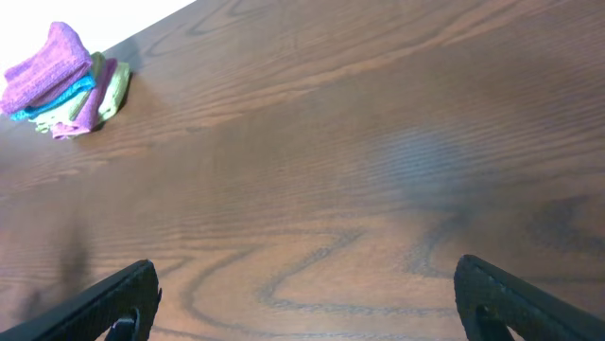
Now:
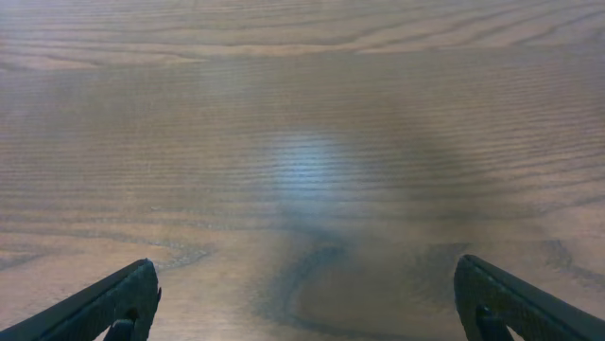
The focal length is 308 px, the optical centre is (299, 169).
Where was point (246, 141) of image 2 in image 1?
[366, 146]
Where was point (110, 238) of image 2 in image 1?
[290, 233]
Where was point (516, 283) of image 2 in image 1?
on the gripper
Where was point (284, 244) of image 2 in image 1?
[415, 220]
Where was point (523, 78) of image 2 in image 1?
out of view
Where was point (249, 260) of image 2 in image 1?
[391, 234]
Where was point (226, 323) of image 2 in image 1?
[385, 279]
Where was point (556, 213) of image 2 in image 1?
out of view
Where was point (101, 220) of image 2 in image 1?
[281, 222]
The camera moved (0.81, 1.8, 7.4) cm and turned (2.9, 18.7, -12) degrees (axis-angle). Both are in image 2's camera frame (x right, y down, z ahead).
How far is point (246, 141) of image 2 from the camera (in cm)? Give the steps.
Same point in image 1: (366, 146)
Lens distortion: small
Corrected for the turn = (366, 146) rotated by (-2.9, -18.7, 12) degrees = (267, 166)
Parallax in y = 166 - 141 = 25 px
Pixels from centre = 166 - 169 = -3 px
Depth = (focal length * move down - pixels from centre * move ahead) / parallax = (308 * 1.8 - (-3) * 7.4) / 25 = (554.4 - (-22.2)) / 25 = 576.6 / 25 = 23.1 cm
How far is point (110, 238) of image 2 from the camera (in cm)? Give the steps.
Same point in image 1: (290, 233)
Lens distortion: small
Corrected for the turn = (290, 233) rotated by (-2.9, -18.7, 12) degrees = (168, 240)
Parallax in x = 168 - 110 = 58 px
Pixels from centre = 168 - 299 = -131 px
Depth = (focal length * move right - pixels from centre * move ahead) / parallax = (308 * 0.81 - (-131) * 7.4) / 58 = (249.48 - (-969.4)) / 58 = 1218.88 / 58 = 21.0 cm
